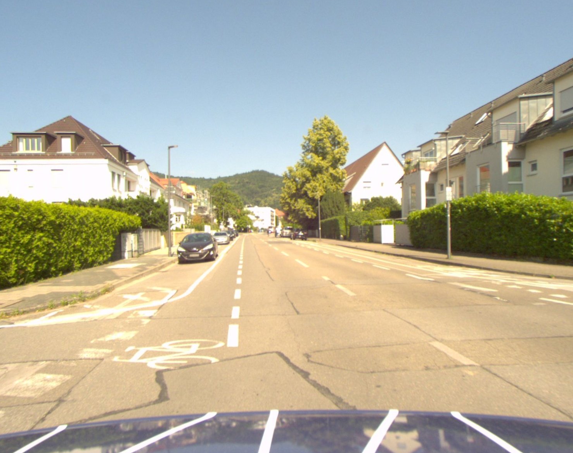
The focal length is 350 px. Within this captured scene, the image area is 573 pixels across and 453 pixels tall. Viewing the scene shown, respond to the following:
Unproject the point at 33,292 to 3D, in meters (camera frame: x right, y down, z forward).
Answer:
(-6.83, 1.77, 9.21)

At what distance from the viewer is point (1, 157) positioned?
1234 inches

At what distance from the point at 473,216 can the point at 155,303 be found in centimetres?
1530

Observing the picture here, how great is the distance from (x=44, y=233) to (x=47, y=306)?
4.05 meters

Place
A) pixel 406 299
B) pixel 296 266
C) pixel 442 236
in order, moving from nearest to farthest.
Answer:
pixel 406 299 → pixel 296 266 → pixel 442 236

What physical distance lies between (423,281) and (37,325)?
992cm

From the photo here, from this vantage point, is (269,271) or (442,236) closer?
(269,271)

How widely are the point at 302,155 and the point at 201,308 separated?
5137 cm

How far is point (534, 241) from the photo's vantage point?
1402 centimetres

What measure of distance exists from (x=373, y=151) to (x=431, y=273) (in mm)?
52426

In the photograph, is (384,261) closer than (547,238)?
No

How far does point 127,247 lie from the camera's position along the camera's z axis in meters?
18.7

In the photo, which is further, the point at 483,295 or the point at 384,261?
the point at 384,261

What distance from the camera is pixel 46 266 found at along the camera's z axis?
10696 millimetres

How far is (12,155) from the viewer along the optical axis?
104ft

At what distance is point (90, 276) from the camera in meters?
12.1

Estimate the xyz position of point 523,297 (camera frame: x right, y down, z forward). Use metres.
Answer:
(5.51, 1.66, 8.44)

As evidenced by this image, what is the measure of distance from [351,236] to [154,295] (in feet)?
105

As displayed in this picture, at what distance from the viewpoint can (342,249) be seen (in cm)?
2608

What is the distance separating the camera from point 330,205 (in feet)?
169

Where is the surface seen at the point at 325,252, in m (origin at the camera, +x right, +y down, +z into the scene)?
(2.48, 1.75, 23.20)

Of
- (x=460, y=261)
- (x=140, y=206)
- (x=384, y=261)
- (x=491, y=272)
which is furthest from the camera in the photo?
(x=140, y=206)

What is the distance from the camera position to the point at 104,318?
669cm
